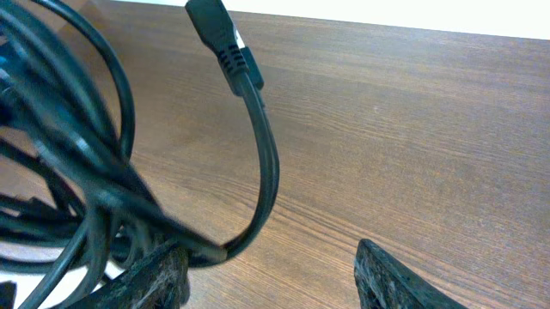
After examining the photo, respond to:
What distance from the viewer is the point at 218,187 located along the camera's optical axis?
445mm

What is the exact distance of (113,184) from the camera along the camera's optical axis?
86mm

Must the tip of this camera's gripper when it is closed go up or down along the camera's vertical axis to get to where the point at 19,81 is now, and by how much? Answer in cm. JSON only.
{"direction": "up", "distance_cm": 5.5}

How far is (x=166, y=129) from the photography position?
0.528 m

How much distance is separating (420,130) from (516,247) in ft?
0.601

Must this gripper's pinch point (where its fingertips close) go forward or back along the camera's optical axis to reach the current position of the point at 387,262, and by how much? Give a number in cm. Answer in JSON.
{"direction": "back", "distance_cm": 2.1}

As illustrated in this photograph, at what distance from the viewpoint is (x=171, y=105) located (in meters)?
0.557

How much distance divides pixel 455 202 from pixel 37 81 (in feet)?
1.380

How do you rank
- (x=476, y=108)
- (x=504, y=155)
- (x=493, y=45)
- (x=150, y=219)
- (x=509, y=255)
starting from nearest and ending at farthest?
(x=150, y=219), (x=509, y=255), (x=504, y=155), (x=476, y=108), (x=493, y=45)

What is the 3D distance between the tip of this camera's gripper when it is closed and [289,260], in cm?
29.7

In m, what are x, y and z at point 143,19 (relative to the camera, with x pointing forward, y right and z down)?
(0.732, -0.343, -0.354)

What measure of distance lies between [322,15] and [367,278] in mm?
588

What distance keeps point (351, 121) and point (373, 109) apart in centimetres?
4.2

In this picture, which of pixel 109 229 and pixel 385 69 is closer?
pixel 109 229

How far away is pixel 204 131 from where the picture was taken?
0.505 m

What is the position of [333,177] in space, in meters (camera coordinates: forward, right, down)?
(0.411, 0.088, 0.036)

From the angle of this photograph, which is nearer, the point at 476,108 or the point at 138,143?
the point at 476,108

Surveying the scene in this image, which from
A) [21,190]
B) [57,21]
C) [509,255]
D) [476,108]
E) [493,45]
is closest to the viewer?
[509,255]

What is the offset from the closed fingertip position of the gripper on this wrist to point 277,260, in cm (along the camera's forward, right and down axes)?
(27.9, 0.6, 10.9)

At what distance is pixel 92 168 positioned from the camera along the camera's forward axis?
0.084 meters

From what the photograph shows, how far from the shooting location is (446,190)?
1.203 ft

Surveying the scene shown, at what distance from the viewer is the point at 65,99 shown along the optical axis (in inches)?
3.25

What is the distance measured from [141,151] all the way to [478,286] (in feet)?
1.774

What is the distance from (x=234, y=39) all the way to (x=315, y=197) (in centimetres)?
32.1

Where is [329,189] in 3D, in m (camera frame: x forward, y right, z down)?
(0.403, 0.082, 0.052)

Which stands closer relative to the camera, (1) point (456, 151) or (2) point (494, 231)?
(2) point (494, 231)

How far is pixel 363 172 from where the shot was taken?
15.91 inches
